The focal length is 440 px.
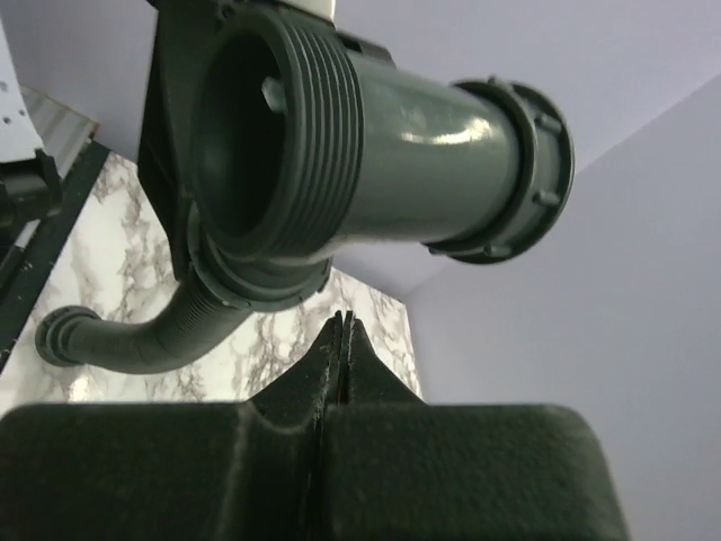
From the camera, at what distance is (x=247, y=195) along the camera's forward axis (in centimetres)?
12.6

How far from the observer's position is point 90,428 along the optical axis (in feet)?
0.108

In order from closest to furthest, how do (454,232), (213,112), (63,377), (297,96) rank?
(297,96)
(213,112)
(454,232)
(63,377)

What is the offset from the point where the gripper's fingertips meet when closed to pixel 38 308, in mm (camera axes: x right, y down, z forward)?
(-377, 22, 366)

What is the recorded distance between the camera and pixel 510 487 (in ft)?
0.099

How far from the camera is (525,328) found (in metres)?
0.848

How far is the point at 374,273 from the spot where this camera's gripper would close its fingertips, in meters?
0.912

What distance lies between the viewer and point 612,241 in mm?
788

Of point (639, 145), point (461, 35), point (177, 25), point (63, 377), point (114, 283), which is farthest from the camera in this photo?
point (639, 145)

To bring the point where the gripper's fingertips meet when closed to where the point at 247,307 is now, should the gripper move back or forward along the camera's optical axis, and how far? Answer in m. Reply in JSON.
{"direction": "forward", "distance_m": 0.063}

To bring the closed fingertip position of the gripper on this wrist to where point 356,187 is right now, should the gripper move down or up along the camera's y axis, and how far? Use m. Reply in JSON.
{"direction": "up", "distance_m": 0.039}

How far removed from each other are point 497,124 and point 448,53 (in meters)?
0.625

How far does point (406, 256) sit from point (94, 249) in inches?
24.85

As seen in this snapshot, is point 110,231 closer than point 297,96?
No

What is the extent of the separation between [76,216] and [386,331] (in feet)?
2.059

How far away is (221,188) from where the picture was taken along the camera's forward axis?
0.122m

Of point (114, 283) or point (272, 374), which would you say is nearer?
point (114, 283)

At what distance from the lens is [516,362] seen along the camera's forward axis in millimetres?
834

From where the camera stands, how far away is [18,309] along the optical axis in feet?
1.647

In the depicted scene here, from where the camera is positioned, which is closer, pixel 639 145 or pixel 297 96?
pixel 297 96

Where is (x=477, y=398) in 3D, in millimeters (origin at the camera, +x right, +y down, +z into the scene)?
(223, 246, 866)

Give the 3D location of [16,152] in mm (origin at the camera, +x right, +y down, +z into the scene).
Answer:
(-340, -118, 428)

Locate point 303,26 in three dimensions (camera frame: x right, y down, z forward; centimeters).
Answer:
(-1.3, -5.5, 9.8)

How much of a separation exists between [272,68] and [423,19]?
0.624m

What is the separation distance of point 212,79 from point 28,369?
1.683 ft

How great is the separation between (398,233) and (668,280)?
2.435 ft

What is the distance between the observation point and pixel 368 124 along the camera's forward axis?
10.0cm
